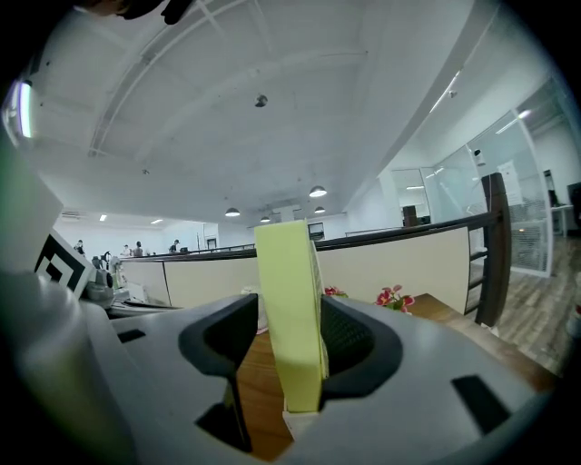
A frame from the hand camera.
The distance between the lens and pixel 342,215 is 6.26 metres.
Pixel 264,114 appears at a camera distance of 2.14 metres.
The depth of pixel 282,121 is 2.36 metres.
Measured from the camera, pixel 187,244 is 5.52 metres away.
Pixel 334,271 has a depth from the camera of 0.49 metres.
